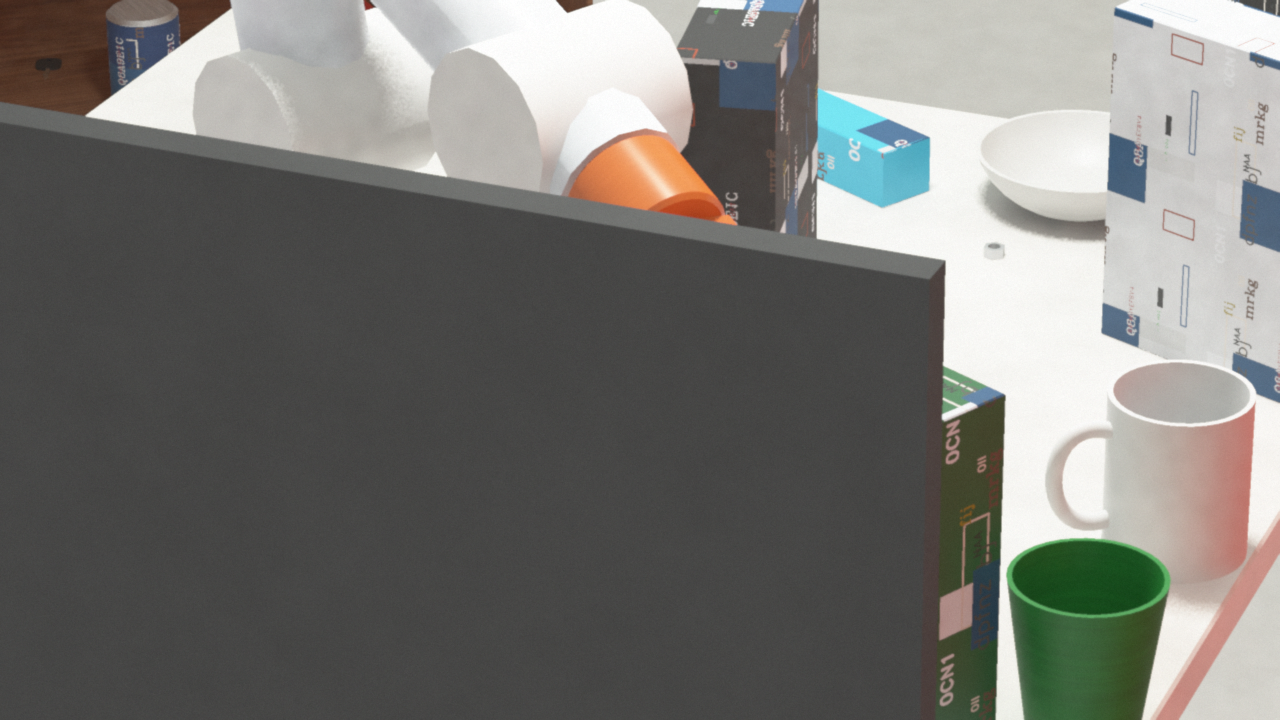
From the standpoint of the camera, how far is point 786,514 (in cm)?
184.2

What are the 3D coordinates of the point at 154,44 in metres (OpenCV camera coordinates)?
(-0.495, -0.322, 4.421)

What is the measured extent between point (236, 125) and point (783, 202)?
1.103 feet

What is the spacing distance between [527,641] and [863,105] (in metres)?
1.176

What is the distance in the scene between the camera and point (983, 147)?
9.478 feet

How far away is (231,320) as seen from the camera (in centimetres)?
191.7

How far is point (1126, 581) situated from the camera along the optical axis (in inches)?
89.56

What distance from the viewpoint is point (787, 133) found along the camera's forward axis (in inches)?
101.52

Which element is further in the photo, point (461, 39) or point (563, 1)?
point (563, 1)

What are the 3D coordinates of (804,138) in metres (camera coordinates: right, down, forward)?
(0.101, -0.135, 2.648)

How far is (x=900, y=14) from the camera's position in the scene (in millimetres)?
5276

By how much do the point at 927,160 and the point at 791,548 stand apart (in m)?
1.079

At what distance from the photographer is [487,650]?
6.354ft

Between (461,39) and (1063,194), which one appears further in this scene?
(1063,194)

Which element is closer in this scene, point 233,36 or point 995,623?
point 995,623

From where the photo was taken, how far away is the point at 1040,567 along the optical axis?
7.462ft

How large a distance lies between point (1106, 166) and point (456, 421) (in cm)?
111.4

